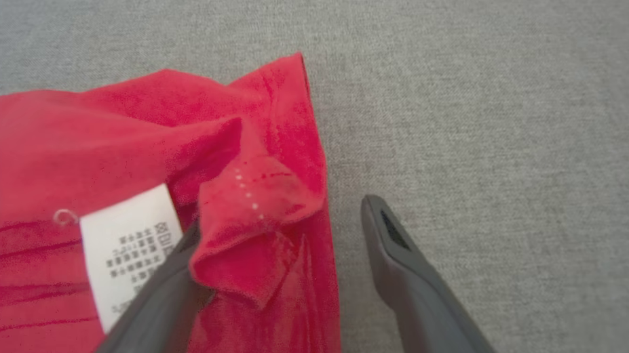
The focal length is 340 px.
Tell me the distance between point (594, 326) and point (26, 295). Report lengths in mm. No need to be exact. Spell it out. one hundred seventy-two millimetres
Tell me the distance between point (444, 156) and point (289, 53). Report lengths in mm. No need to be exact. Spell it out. seventy-nine millimetres
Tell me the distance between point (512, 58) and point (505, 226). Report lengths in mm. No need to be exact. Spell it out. seventy-eight millimetres
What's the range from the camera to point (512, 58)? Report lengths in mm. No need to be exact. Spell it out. one hundred forty-one millimetres
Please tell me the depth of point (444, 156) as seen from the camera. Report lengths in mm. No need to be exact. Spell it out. one hundred nineteen millimetres
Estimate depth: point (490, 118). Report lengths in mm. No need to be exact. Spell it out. one hundred twenty-six millimetres
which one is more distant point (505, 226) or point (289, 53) point (289, 53)
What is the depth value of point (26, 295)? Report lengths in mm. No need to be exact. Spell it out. one hundred millimetres
